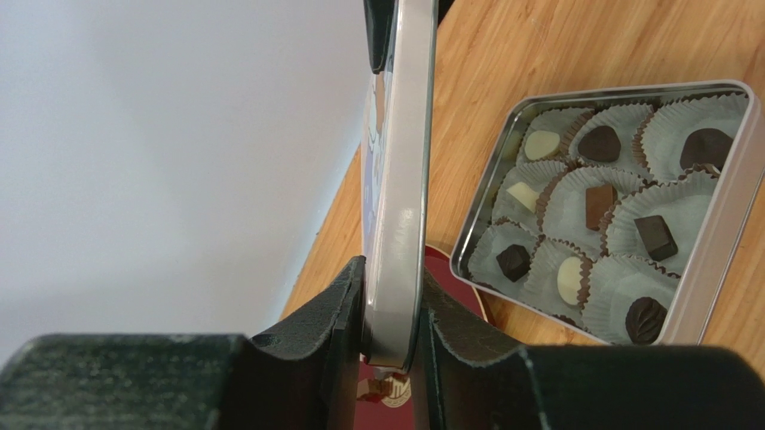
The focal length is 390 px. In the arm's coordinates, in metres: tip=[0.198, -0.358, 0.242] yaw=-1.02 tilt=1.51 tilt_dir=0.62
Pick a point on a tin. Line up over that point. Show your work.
Tin: at (718, 260)
Where the gripper would land: (630, 368)
Gap right in the picture ≈ 0.077 m
Gap up in the picture ≈ 0.044 m
Picture right, in the arm's axes = (cos(yaw), sin(yaw)) = (cos(-1.02), sin(-1.02)) = (0.523, -0.852)
Picture up, in the arm's axes = (-sin(yaw), cos(yaw)) = (0.852, 0.523)
Move = gap right × picture right + gap up × picture up = 0.077 × (0.523, -0.852) + 0.044 × (0.852, 0.523) = (0.078, -0.043) m
New position = tip + move = (0.198, -0.358) + (0.078, -0.043) = (0.276, -0.401) m
Length of the move = √(0.078² + (-0.043)²) = 0.089 m
Lined up before the move (within 0.02 m)? 0.089 ≥ 0.02, so no
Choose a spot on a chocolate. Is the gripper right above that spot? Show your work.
Chocolate: at (655, 237)
Where the gripper would land: (630, 368)
Gap right in the picture ≈ 0.053 m
Gap up in the picture ≈ 0.069 m
Picture right, in the arm's axes = (cos(yaw), sin(yaw)) = (cos(-1.02), sin(-1.02)) = (0.523, -0.852)
Picture up, in the arm's axes = (-sin(yaw), cos(yaw)) = (0.852, 0.523)
Move = gap right × picture right + gap up × picture up = 0.053 × (0.523, -0.852) + 0.069 × (0.852, 0.523) = (0.087, -0.009) m
New position = tip + move = (0.198, -0.358) + (0.087, -0.009) = (0.285, -0.367) m
Length of the move = √(0.087² + (-0.009)²) = 0.087 m
Lined up (within 0.02 m)? 0.087 ≥ 0.02, so no
